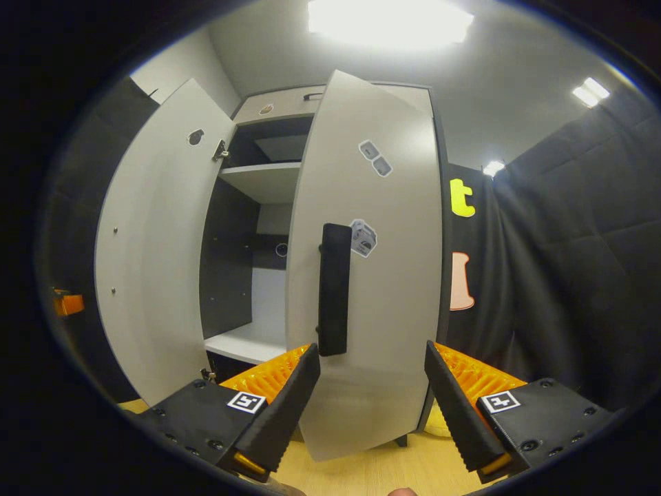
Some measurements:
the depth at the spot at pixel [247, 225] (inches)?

Somewhere near 27.2 in.

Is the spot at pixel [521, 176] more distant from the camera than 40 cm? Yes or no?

Yes.

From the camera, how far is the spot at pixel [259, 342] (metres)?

The spot at pixel [259, 342] sits about 0.494 m away.

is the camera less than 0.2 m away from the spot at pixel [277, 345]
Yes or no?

No.

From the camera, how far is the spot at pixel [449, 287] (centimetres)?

32.4 cm, roughly.

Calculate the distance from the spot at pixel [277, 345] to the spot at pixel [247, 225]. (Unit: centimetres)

Around 43.0 cm.

